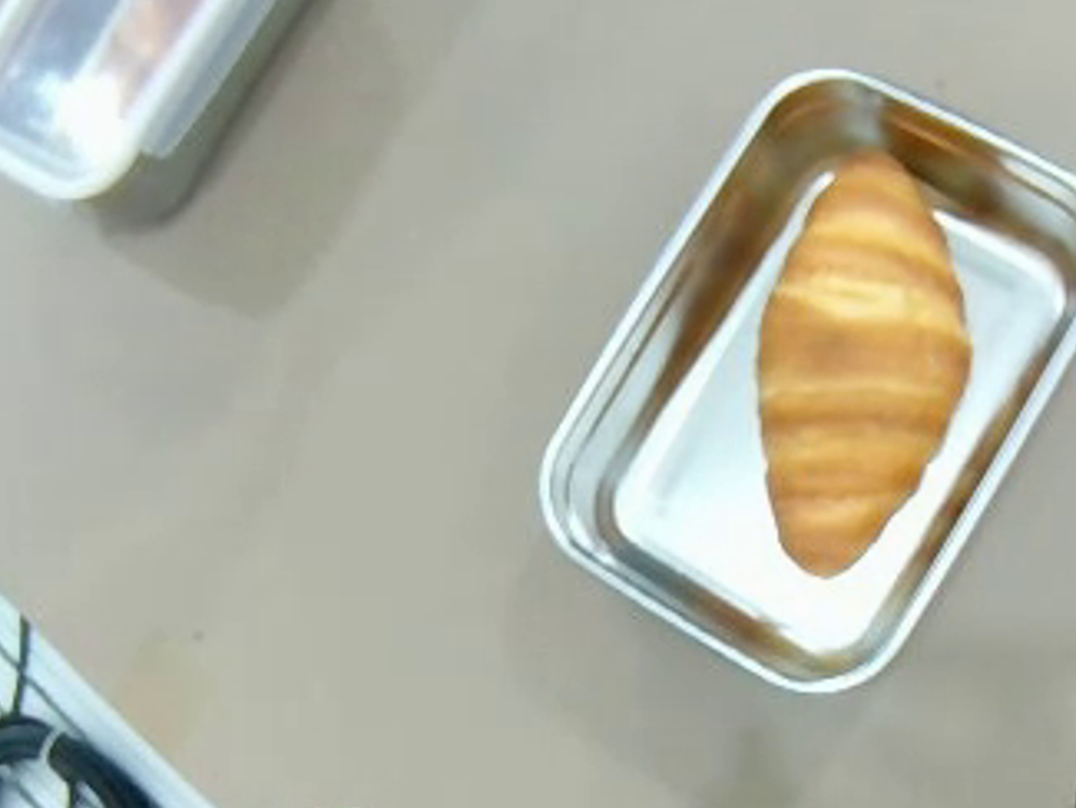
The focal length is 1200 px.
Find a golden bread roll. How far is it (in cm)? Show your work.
Location: (865, 352)
Edges: (864, 157), (864, 554)
Apparent size = 554 - 157 = 397 px
True size: about 13.5 cm
Distance = focal length * true size / apparent size = 1200 * 13.5 / 397 = 40.8 cm
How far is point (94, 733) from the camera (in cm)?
62.7
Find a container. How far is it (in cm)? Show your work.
Location: (653, 481)
Edges: (652, 271), (1001, 475)
Apparent size = sqrt((1001 - 652)^2 + (475 - 271)^2) = 404 px
True size: about 13.8 cm
Distance = focal length * true size / apparent size = 1200 * 13.8 / 404 = 41.0 cm
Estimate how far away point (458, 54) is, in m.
0.465
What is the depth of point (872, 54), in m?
0.432
